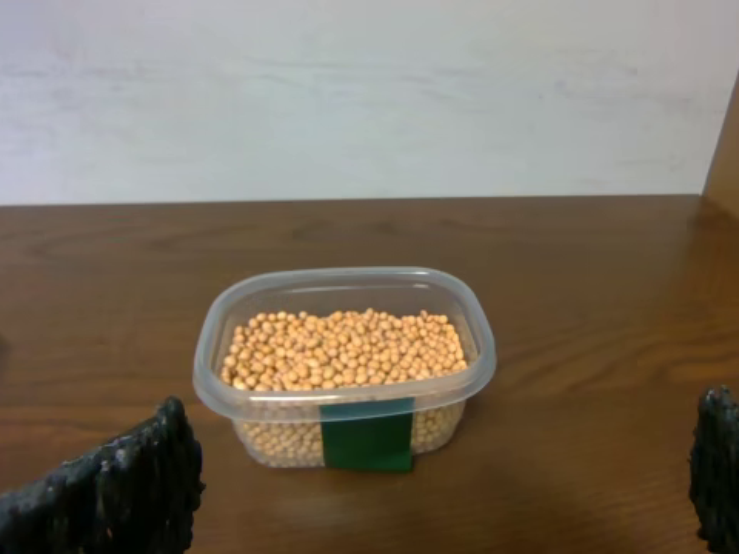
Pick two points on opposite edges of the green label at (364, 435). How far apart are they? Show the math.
Real span ≈ 4.5 cm
Opposite edges: (322, 435), (410, 435)
Span in the image = 410 − 322 = 88 px
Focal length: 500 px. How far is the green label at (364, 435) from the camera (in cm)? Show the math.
Depth = focal length × real span ÷ span in the image = 500 × 4.5 ÷ 88 = 25.6 cm
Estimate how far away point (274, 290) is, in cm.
31.0
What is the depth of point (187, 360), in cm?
35.3
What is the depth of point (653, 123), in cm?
63.2
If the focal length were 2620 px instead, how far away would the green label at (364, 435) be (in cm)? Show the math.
Depth = focal length × real span ÷ span in the image = 2620 × 4.5 ÷ 88 = 134.0 cm
